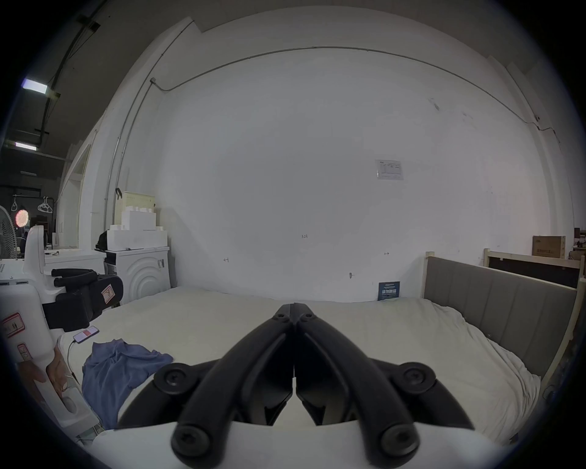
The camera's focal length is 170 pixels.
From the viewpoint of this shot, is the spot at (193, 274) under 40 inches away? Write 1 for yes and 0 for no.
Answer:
0
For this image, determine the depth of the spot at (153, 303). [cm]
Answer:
84.5 centimeters.
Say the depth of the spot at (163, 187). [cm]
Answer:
150.3 centimeters.
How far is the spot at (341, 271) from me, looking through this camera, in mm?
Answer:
1201 millimeters.
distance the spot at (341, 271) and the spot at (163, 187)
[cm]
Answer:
194.8 centimeters.
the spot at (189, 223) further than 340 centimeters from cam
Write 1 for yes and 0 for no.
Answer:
0
